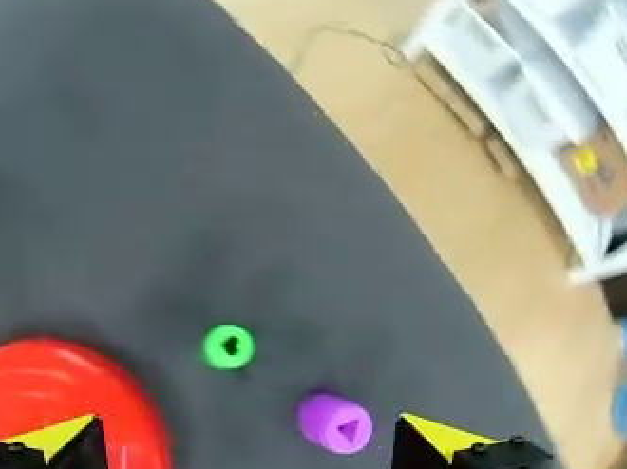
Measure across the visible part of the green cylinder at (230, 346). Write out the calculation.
True size ≈ 3.0 cm
Edges: (202, 346), (255, 346)
Size in the image = 255 - 202 = 53 px
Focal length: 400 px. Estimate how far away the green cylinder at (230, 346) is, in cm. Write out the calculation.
Distance = focal length * true size / size in the image = 400 * 3.0 / 53 = 22.6 cm
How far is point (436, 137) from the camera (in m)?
1.250
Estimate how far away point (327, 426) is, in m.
0.224
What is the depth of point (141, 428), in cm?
23.2
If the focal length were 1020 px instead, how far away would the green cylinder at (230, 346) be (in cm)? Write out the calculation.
Distance = focal length * true size / size in the image = 1020 * 3.0 / 53 = 57.7 cm
